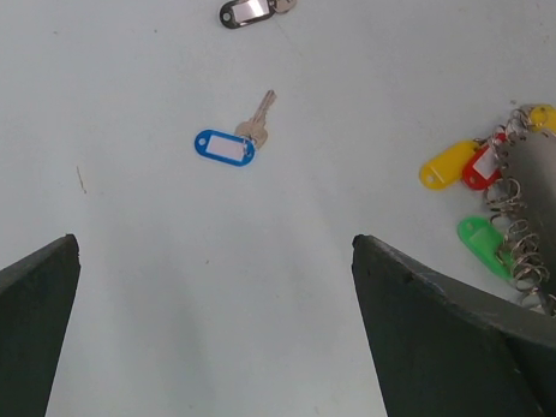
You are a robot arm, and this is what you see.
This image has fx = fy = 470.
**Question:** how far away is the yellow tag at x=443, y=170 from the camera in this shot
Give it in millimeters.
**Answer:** 338 millimeters

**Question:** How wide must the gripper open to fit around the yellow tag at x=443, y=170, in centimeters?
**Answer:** 2.1 centimeters

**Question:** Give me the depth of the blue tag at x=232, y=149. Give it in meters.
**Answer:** 0.364 meters

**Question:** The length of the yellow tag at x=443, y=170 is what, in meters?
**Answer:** 0.048 meters

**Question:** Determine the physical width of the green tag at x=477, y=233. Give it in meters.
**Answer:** 0.023 meters

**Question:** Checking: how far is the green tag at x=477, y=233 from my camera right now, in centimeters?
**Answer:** 32.4 centimeters

